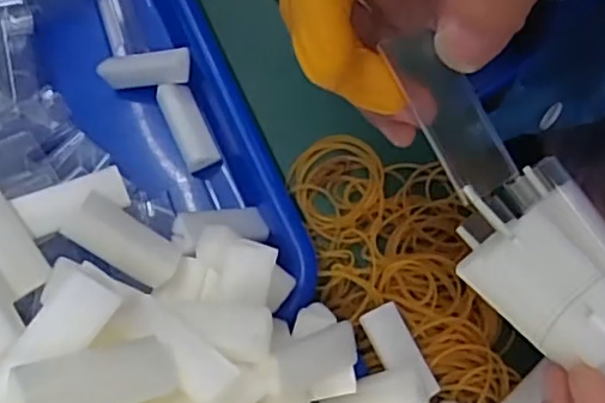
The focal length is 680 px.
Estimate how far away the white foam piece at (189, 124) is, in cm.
35.1
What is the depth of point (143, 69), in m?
0.344
